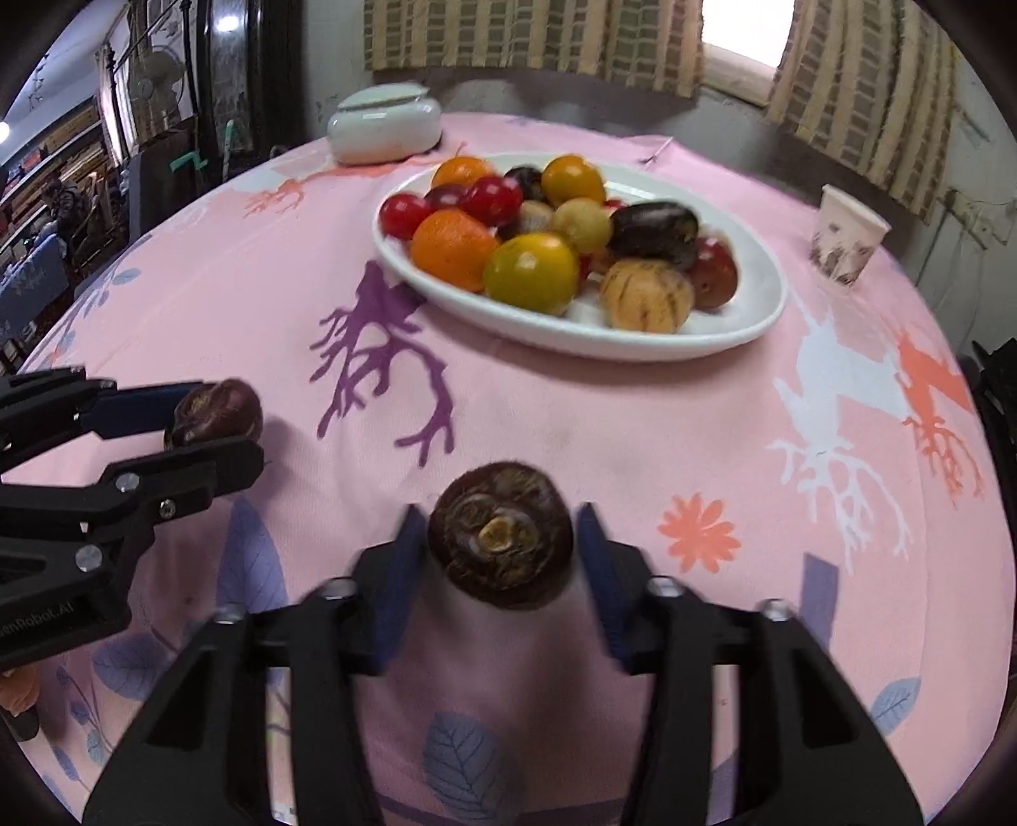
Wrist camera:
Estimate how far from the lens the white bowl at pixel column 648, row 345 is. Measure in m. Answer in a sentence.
The white bowl at pixel column 648, row 345 sits 0.134 metres from the camera.
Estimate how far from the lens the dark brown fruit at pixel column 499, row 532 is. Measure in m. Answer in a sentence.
The dark brown fruit at pixel column 499, row 532 sits 0.105 metres from the camera.
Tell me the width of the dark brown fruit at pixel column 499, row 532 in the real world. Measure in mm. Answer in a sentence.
The true width of the dark brown fruit at pixel column 499, row 532 is 42 millimetres.
